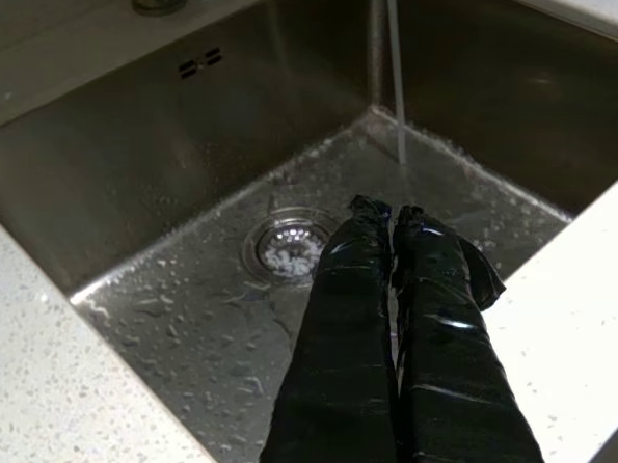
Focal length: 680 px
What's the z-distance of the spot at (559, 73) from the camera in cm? 66.5 cm
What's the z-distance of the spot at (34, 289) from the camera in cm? 41.6 cm
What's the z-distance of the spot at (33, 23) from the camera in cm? 64.6 cm
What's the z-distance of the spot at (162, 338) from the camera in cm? 64.9 cm
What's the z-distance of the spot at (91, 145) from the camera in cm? 63.1 cm
